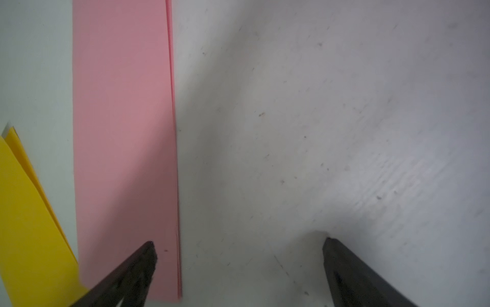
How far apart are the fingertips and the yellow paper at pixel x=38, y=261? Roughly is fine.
Looks like 7 in.
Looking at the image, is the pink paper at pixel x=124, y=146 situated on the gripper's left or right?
My answer: left.
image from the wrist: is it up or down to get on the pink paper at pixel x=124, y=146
The gripper should go up.
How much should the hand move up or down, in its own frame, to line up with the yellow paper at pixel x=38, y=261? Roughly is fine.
Go 2 in down.
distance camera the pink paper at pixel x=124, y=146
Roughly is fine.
The depth is 5 in.
